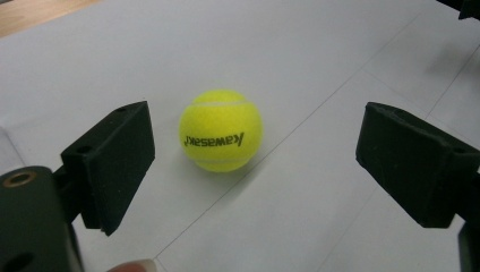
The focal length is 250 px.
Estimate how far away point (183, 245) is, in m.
0.185
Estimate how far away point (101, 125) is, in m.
0.078
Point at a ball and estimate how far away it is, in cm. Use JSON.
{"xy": [221, 130], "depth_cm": 17.0}
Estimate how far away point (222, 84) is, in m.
0.270
